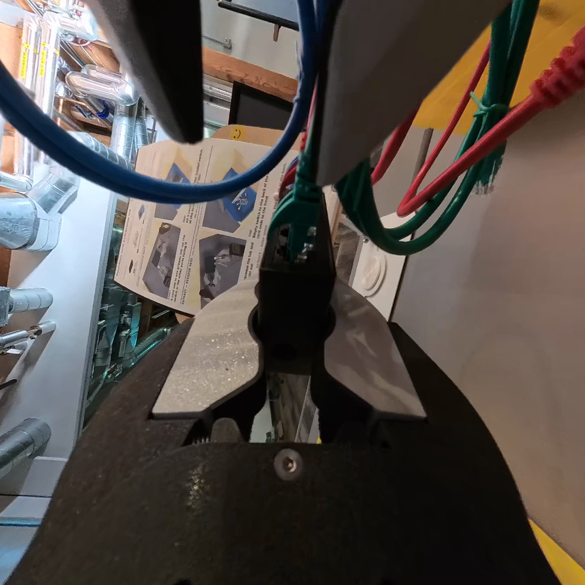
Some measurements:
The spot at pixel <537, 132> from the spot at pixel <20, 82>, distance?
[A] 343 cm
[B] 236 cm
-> A
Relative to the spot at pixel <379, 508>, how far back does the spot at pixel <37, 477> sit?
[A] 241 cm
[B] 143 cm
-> A
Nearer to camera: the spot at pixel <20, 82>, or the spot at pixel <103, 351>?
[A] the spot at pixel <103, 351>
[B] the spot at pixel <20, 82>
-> B
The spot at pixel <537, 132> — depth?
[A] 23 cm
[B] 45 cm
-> A
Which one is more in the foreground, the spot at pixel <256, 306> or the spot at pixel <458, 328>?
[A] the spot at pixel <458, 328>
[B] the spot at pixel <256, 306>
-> B
